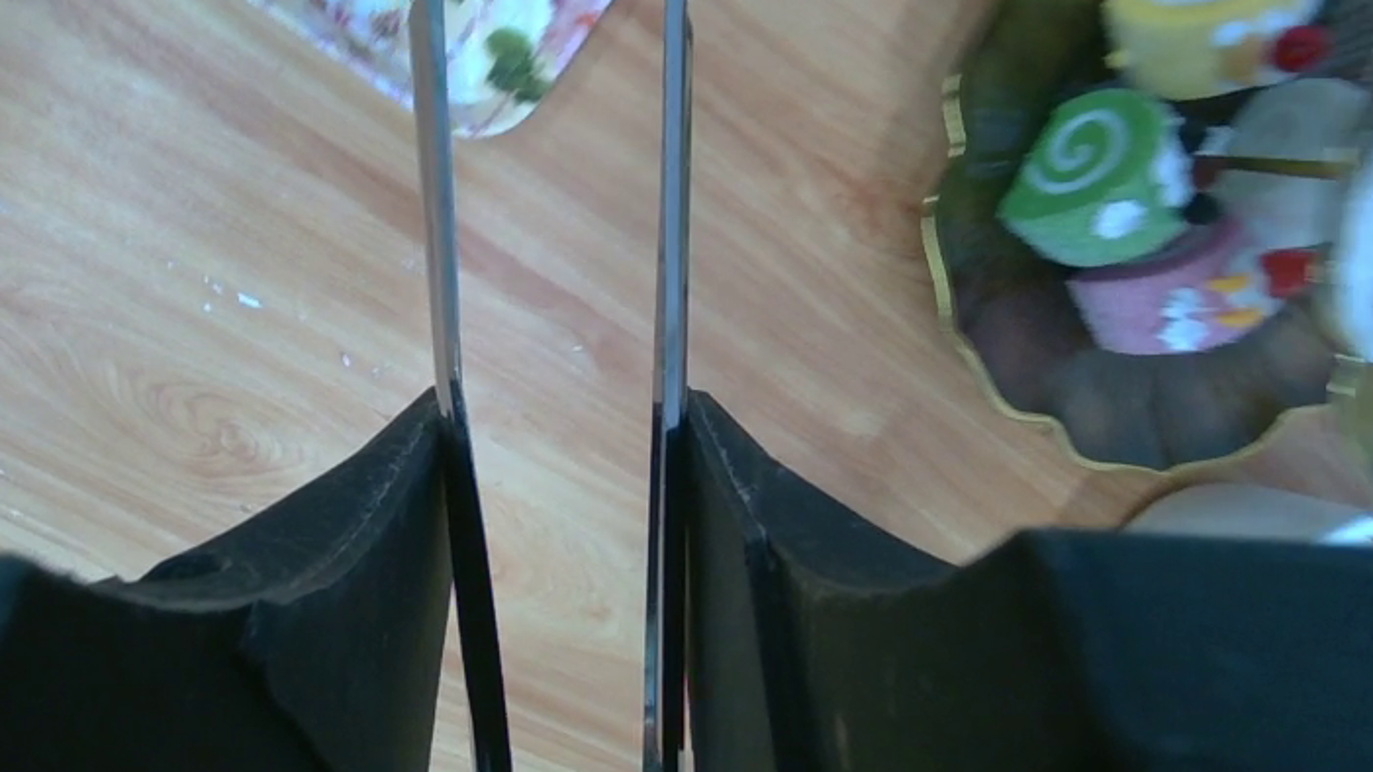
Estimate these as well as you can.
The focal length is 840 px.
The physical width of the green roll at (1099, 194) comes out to 5.7 centimeters.
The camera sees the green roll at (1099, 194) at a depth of 28.4 centimeters.
